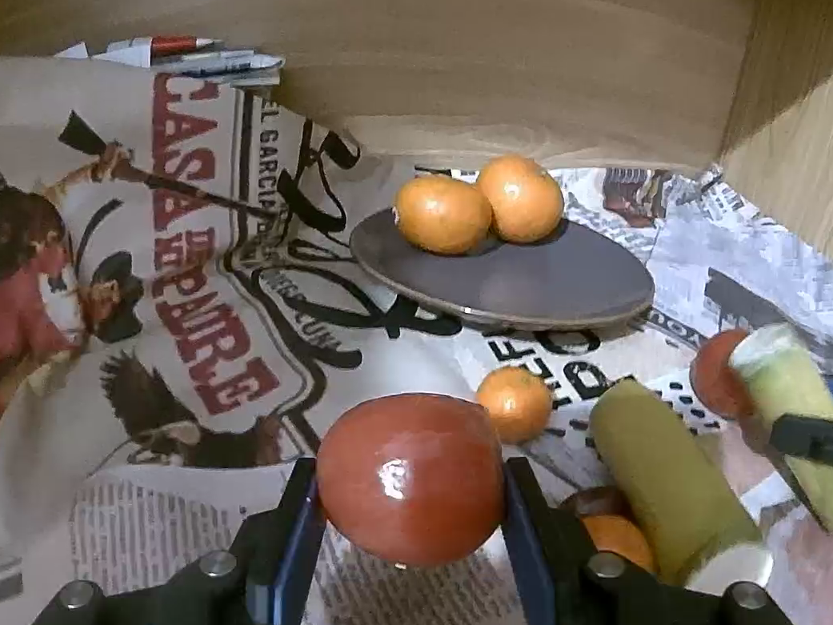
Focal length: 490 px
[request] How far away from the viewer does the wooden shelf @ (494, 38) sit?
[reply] Estimated at 356 mm.
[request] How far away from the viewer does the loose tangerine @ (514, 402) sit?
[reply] Estimated at 202 mm.
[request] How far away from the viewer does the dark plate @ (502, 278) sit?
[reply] Estimated at 311 mm.
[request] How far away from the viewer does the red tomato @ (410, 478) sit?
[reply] Estimated at 93 mm.
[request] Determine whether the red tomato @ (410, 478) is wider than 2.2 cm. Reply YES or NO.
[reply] YES
